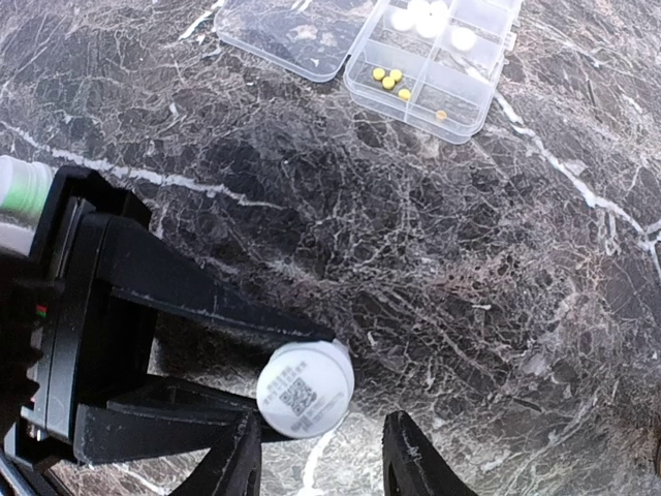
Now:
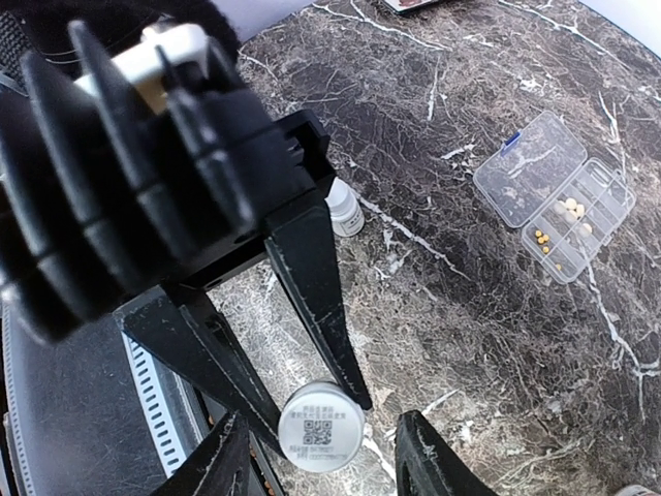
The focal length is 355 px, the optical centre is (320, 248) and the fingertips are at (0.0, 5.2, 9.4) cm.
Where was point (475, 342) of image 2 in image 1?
[340, 319]
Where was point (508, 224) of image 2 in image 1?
[317, 80]
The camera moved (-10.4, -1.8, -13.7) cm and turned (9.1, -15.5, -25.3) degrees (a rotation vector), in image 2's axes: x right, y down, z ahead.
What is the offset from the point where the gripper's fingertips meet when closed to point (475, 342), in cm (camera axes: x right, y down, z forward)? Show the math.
Match in image 1: (340, 319)
Lens distortion: too large to triangulate
Depth by eye: about 27.4 cm
Right of the camera: about 13.1 cm
Down from the camera: about 7.9 cm
From the fingertips = (right, down, depth) - fingertips = (13.1, 7.9, 27.4) - (0.0, 5.2, 9.4) = (13.1, 2.7, 18.0) cm
Between the fingers? no
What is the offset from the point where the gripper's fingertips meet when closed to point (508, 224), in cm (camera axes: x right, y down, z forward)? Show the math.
Match in image 1: (317, 80)
Lens distortion: too large to triangulate
Depth by eye: about 28.9 cm
Right of the camera: about 17.0 cm
Down from the camera: about -2.2 cm
From the fingertips = (right, down, depth) - fingertips = (17.0, -2.2, 28.9) - (0.0, 5.2, 9.4) = (17.0, -7.4, 19.5) cm
Between the fingers? no
